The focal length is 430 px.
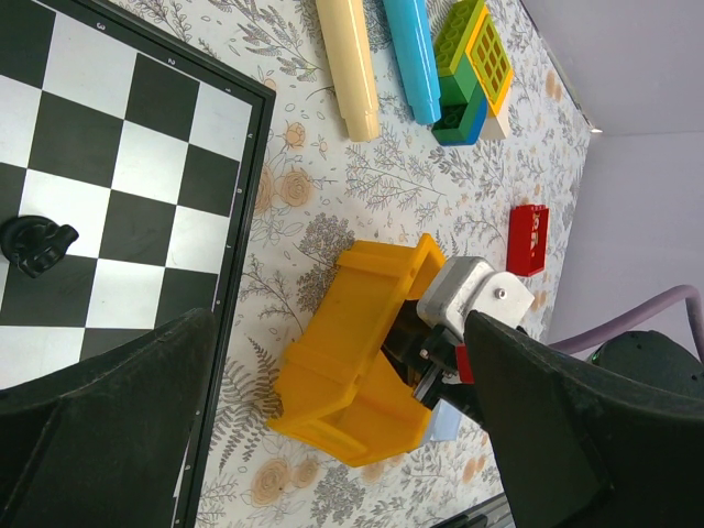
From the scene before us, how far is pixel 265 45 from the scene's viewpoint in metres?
0.292

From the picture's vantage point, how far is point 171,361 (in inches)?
4.43

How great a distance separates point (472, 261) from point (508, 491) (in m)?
0.126

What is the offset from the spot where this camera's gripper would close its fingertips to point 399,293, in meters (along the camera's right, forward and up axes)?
(0.043, 0.167, -0.001)

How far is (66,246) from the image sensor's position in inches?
6.76

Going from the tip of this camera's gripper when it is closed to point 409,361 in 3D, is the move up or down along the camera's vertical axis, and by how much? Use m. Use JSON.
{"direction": "down", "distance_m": 0.042}

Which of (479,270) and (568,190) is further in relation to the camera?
(568,190)

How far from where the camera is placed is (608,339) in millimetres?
216

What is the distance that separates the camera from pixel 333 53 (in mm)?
317

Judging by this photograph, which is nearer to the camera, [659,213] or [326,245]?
[326,245]

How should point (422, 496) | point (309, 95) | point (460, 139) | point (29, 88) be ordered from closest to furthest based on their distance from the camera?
point (29, 88), point (309, 95), point (460, 139), point (422, 496)

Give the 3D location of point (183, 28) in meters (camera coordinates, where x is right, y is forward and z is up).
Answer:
(-0.094, 0.250, 0.140)

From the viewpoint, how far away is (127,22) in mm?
209

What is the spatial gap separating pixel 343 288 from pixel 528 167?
17.16 inches

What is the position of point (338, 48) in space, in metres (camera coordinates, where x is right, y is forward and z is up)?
(-0.004, 0.314, 0.160)

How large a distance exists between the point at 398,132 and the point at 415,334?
8.43 inches

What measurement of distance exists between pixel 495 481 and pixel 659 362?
24.62 inches

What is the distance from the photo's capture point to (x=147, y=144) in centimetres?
22.5

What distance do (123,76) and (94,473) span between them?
19.9 centimetres

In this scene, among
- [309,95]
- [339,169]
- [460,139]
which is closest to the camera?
[309,95]

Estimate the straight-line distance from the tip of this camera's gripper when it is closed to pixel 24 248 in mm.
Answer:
136

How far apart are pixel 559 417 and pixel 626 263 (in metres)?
0.882

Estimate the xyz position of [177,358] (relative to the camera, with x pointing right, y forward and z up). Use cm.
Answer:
(-4.5, 11.7, -2.5)

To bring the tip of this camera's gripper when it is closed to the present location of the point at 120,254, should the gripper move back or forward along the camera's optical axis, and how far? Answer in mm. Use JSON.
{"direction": "forward", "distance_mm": 73}

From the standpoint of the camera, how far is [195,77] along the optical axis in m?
0.239

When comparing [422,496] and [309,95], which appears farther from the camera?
[422,496]

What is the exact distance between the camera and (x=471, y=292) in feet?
0.708
